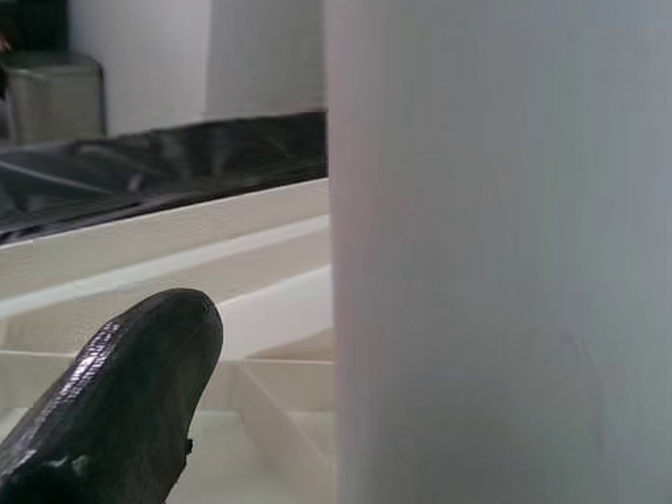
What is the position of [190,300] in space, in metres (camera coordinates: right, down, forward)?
(-0.024, 0.008, 0.089)

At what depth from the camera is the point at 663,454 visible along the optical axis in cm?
5.5

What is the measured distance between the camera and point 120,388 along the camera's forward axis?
0.066 metres

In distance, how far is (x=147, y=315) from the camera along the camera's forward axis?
0.260ft

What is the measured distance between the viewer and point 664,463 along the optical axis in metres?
0.056

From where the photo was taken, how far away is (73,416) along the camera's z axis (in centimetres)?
6.1

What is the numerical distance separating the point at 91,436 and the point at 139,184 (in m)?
0.406

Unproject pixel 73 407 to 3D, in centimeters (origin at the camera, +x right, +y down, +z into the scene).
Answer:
(-3.1, 1.8, 6.2)

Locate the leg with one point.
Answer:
[528, 273]

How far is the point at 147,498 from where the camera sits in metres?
0.067

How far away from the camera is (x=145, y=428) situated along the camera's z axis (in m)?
0.067

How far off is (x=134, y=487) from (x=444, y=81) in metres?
0.058

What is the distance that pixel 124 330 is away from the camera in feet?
0.247
